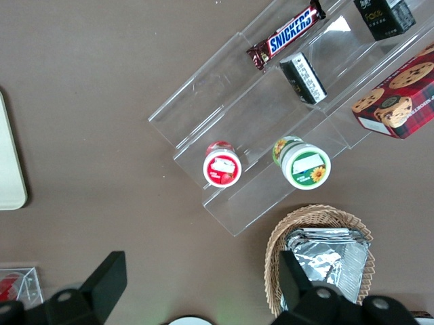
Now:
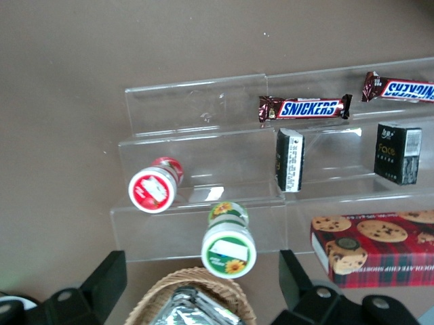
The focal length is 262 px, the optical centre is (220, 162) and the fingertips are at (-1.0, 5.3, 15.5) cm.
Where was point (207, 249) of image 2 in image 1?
[291, 174]
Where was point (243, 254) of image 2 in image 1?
[318, 160]
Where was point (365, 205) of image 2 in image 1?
[385, 68]
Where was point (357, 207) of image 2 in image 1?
[380, 75]
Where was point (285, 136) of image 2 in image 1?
[288, 63]
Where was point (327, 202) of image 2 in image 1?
[353, 88]
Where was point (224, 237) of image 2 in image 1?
[296, 158]
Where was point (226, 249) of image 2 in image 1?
[304, 165]
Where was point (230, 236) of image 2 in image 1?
[300, 154]
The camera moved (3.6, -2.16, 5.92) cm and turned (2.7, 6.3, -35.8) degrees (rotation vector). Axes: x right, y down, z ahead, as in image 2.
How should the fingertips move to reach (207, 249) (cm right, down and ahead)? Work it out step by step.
Same point in image 1: (291, 174)
Lens distortion: small
With the camera's turn undone = (291, 174) rotated by (-2.7, -6.3, 35.8) degrees = (239, 215)
Disparity in y = 215 - 249 = -34 px
Pixels from centre = 215 - 162 = 53 px
Depth = (focal length × move down - pixels from centre × move ahead) / disparity = (262 × (-2.16) - 53 × 5.92) / (-34) = (-565.92 - 313.76) / (-34) = -879.68 / (-34) = 25.9 cm
Right of the camera = (x - centre x) × depth / focal length = (207 - 220) × 25.9 / 262 = -1.3 cm
Down from the camera = (y - centre y) × depth / focal length = (249 - 162) × 25.9 / 262 = 8.6 cm
Offset = (right, down, depth) - fingertips = (-1.3, 8.6, 25.9) - (-1.0, 5.3, 15.5) = (-0.3, 3.3, 10.4) cm
Between the fingers? no
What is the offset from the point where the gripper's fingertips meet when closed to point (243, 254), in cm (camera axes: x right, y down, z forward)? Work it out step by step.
Same point in image 1: (318, 160)
Lens distortion: small
With the camera's turn undone = (318, 160) rotated by (-2.7, -6.3, 35.8) degrees = (268, 219)
Disparity in y = 219 - 254 = -35 px
Pixels from centre = 219 - 162 = 57 px
Depth = (focal length × move down - pixels from centre × move ahead) / disparity = (262 × (-2.16) - 57 × 5.92) / (-35) = (-565.92 - 337.44) / (-35) = -903.36 / (-35) = 25.8 cm
Right of the camera = (x - centre x) × depth / focal length = (243 - 220) × 25.8 / 262 = 2.3 cm
Down from the camera = (y - centre y) × depth / focal length = (254 - 162) × 25.8 / 262 = 9.1 cm
Offset = (right, down, depth) - fingertips = (2.3, 9.1, 25.8) - (-1.0, 5.3, 15.5) = (3.3, 3.8, 10.3) cm
Between the fingers? no
